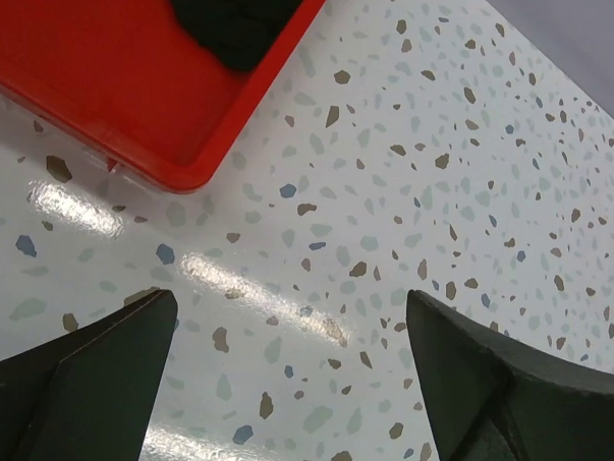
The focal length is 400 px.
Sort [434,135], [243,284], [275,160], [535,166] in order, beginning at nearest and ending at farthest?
[243,284] → [275,160] → [434,135] → [535,166]

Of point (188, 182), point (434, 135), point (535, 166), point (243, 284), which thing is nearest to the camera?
point (188, 182)

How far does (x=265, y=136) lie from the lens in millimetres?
344

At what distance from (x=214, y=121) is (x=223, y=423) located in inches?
9.15

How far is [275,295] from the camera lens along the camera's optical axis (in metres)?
0.322

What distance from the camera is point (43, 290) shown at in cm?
25.7

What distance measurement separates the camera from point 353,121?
386mm

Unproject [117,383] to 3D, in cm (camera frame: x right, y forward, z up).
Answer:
(-5.0, 10.3, -4.0)

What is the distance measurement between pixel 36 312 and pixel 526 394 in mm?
283

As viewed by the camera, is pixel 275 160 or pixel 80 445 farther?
pixel 275 160

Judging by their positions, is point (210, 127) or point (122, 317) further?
point (210, 127)

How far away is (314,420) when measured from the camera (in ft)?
1.040

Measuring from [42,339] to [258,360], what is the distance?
14.6cm

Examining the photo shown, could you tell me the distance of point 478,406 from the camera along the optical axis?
0.087 m

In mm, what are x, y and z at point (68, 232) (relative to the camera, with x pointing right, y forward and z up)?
(-162, 269, -1)

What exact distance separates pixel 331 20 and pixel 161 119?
0.677ft

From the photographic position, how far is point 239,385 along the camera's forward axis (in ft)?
0.978

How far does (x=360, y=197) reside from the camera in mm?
374

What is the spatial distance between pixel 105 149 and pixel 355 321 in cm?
23.7

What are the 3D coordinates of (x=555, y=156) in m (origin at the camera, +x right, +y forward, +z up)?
(0.327, 0.514, 0.098)

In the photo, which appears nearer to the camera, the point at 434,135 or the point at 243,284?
the point at 243,284

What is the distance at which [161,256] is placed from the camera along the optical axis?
11.46 inches

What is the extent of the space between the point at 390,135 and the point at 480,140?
129 mm
